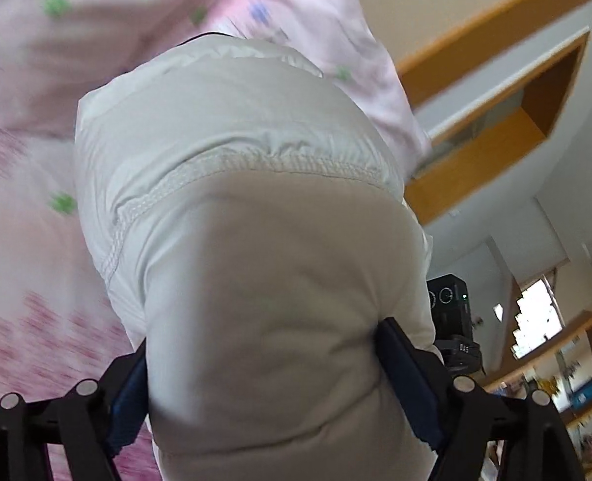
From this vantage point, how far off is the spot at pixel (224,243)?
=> About 0.089m
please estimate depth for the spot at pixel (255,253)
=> About 0.091m
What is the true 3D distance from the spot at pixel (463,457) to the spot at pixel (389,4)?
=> About 0.590m
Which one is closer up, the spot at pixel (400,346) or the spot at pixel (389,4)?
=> The spot at pixel (400,346)
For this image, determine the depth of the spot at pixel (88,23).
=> About 0.155m
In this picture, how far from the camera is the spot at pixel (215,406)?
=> About 0.079m
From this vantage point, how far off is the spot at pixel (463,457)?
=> About 0.048m
